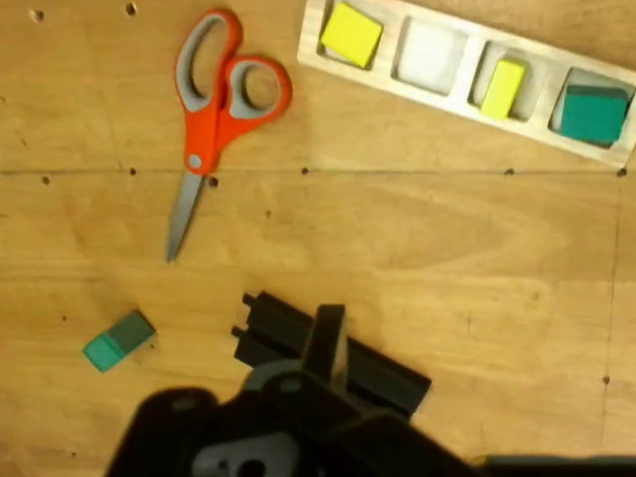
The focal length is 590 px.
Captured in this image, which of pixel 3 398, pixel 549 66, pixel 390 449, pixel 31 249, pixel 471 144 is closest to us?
pixel 390 449

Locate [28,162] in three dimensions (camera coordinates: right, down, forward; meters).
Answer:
(-0.235, -0.063, 0.525)

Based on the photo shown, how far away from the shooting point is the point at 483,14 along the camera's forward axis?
1.125ft

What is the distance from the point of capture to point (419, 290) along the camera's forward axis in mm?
429

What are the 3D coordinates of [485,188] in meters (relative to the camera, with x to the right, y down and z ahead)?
(0.110, -0.033, 0.381)

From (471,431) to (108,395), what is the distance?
0.351 m

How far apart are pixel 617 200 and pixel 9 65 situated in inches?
18.06

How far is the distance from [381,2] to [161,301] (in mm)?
313

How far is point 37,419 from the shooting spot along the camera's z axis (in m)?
0.656

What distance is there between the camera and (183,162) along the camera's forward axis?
18.35 inches

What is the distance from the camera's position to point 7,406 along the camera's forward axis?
26.26 inches

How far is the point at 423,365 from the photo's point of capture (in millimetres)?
451

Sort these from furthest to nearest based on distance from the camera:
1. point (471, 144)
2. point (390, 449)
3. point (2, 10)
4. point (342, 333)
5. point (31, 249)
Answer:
point (31, 249) → point (2, 10) → point (471, 144) → point (342, 333) → point (390, 449)

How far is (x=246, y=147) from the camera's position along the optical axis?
1.444 feet

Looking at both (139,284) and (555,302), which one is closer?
(555,302)

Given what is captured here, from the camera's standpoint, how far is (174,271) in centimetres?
51.0

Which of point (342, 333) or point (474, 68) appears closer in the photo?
point (342, 333)

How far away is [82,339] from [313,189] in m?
0.293

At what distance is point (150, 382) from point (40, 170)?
209 millimetres

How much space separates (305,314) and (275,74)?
0.185m

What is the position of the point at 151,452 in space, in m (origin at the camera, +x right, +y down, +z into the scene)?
(-0.026, 0.034, 0.098)

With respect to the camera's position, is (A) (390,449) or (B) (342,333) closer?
(A) (390,449)

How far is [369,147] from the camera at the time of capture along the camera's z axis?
1.321ft
